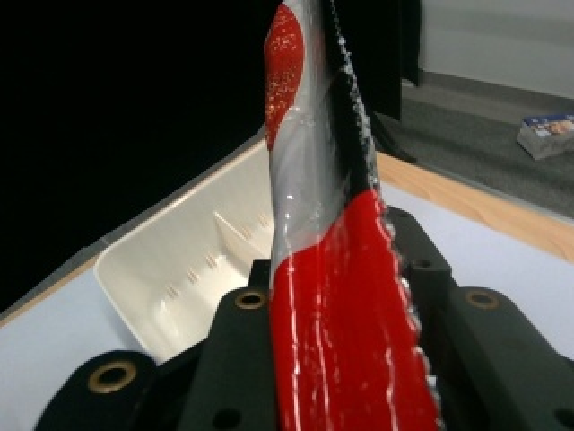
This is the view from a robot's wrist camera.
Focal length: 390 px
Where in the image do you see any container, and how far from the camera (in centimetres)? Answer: (x=189, y=270), 41.7 cm
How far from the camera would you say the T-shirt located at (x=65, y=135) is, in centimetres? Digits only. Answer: no T-shirt visible
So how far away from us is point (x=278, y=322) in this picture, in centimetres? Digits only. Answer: 6.8
